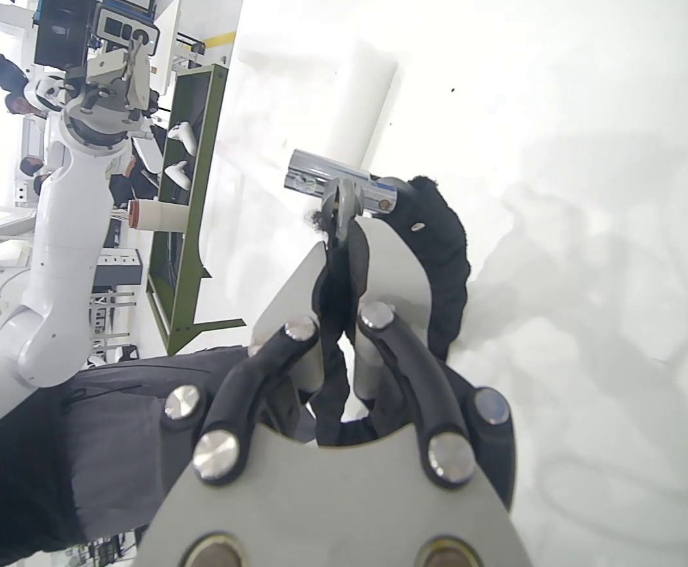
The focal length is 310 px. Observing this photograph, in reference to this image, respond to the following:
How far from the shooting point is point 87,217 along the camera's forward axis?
1.340ft

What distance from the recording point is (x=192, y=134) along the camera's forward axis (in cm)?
78.8

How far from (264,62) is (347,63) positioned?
18.9 centimetres

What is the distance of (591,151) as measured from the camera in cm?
16.3

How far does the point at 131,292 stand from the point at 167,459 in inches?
228.65

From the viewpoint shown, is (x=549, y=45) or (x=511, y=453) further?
(x=549, y=45)

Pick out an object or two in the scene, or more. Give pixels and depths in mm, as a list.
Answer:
- short chrome cylinder lock (326, 175): 134 mm

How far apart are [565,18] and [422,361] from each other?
0.228m

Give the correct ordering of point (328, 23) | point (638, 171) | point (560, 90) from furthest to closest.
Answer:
point (328, 23) > point (560, 90) > point (638, 171)

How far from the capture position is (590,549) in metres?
0.178

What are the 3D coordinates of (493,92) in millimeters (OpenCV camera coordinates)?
(103, -130, 198)

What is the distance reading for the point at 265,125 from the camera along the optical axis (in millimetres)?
387

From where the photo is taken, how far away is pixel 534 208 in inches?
7.39

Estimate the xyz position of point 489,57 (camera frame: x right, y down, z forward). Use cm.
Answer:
(10.2, -15.6, 19.7)

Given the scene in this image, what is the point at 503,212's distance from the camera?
0.662 ft

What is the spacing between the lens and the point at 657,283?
0.490ft

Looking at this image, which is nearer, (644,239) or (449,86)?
(644,239)

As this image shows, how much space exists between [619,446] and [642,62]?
0.204m
